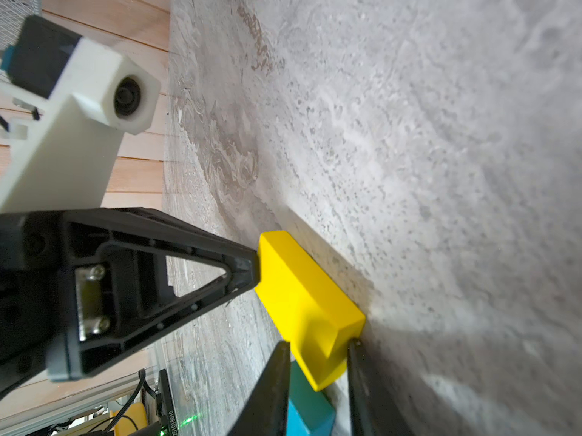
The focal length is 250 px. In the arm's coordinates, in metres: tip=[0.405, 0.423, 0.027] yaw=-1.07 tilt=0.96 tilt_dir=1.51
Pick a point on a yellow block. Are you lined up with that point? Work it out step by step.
Yellow block: at (317, 318)
Going straight down, the gripper lands at: (323, 355)
Gap right in the image ≈ 0.002 m
Gap up in the image ≈ 0.015 m
Image right, in the arm's axes = (cos(yaw), sin(yaw)) = (cos(-1.07), sin(-1.07)) = (0.480, -0.877)
Image up, in the arm's axes = (-sin(yaw), cos(yaw)) = (0.877, 0.480)
Move = gap right × image right + gap up × image up = 0.002 × (0.480, -0.877) + 0.015 × (0.877, 0.480) = (0.014, 0.005) m
Target = tip + move = (0.405, 0.423) + (0.014, 0.005) = (0.419, 0.428) m
Length of the move = √(0.014² + 0.005²) = 0.015 m
Lined up (within 0.02 m)? 0.015 < 0.02, so yes
